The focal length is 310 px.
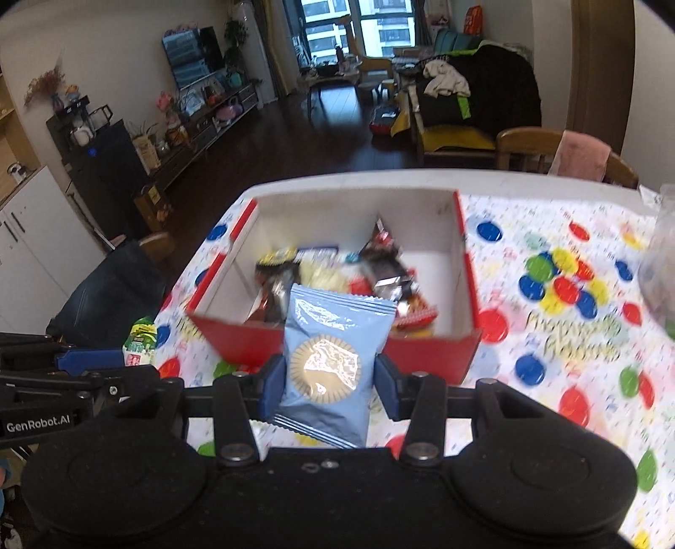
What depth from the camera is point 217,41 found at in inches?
120.06

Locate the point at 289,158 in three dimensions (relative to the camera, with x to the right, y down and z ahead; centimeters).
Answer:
(-35.6, -108.8, 248.4)

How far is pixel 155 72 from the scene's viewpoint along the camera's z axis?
2257 millimetres

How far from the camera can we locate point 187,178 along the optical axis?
2704 millimetres

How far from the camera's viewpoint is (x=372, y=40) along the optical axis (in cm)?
356.7

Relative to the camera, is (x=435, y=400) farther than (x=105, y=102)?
No

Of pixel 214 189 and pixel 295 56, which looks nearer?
pixel 214 189

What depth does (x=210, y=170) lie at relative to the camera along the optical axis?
2703 mm

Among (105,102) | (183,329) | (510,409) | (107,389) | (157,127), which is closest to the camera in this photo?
(510,409)

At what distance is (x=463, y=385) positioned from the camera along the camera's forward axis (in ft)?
0.989

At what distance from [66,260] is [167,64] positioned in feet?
7.920

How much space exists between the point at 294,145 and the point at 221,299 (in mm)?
2704

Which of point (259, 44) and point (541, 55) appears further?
point (259, 44)

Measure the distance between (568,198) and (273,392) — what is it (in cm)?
63.6

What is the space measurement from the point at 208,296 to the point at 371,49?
4.933 m

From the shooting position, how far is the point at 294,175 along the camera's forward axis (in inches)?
88.31

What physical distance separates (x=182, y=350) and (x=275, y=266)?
186 millimetres

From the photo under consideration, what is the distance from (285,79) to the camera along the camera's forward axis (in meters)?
3.996

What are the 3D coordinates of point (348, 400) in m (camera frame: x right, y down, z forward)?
(0.008, 0.051, 0.136)

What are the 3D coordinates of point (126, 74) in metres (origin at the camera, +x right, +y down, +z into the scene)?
(-1.864, -1.937, 1.895)

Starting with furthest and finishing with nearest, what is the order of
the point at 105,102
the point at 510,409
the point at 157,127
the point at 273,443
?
the point at 157,127
the point at 105,102
the point at 273,443
the point at 510,409

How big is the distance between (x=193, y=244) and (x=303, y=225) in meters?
1.680

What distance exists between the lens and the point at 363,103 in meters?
3.279
